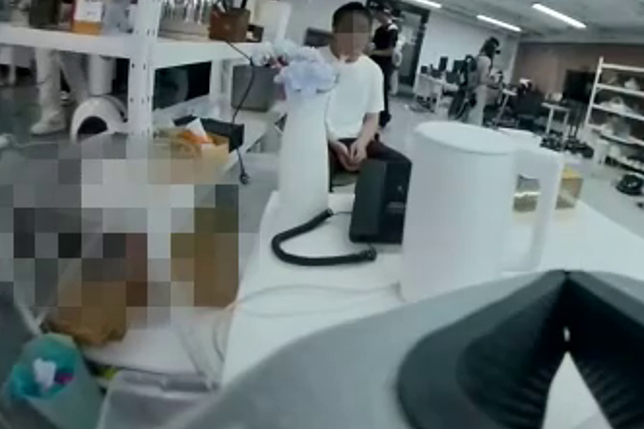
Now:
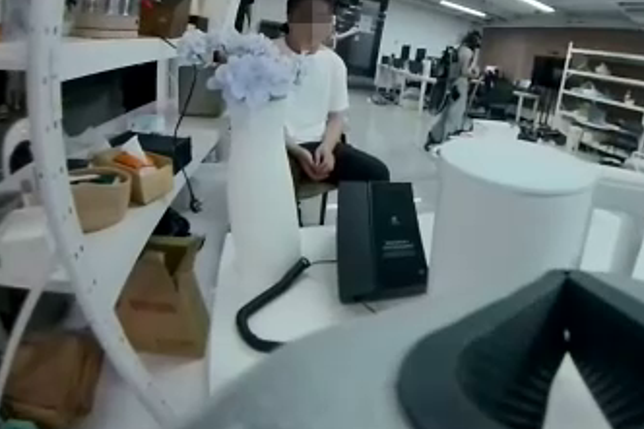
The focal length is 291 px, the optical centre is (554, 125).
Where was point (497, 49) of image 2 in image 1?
[531, 63]
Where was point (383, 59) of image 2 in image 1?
[421, 69]
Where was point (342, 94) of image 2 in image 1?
[378, 98]
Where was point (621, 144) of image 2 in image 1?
out of view
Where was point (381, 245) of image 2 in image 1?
[386, 204]
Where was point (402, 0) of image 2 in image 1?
[442, 14]
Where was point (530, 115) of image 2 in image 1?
[560, 128]
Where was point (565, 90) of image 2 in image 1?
[594, 104]
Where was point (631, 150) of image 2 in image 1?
out of view
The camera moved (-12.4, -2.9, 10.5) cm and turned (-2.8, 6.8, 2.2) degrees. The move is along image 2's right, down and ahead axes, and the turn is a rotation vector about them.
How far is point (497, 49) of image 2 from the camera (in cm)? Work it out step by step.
Match in image 1: (531, 63)
Lens distortion: small
With the camera's turn undone = (531, 63) rotated by (2.8, -6.8, -2.2) degrees = (493, 48)
Parallax in x = 493 - 497 = -4 px, too small to triangulate
Depth ~ 607.7 cm
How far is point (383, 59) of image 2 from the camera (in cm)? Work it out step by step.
Match in image 1: (421, 69)
Lens distortion: too large to triangulate
Depth ~ 464.8 cm
